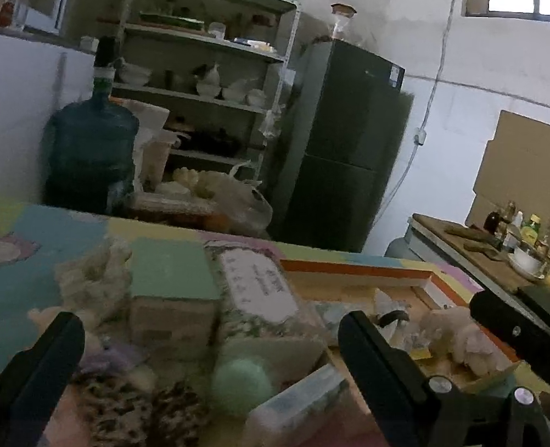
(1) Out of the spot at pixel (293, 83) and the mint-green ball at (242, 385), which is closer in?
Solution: the mint-green ball at (242, 385)
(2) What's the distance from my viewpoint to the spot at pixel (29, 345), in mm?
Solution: roughly 203 mm
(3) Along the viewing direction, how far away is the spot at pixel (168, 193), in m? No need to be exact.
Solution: roughly 1.26 m
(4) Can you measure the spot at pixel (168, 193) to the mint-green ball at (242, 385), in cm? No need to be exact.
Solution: roughly 115 cm
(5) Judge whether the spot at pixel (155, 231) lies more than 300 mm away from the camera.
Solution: yes
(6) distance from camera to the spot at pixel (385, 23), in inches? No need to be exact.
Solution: roughly 91 in
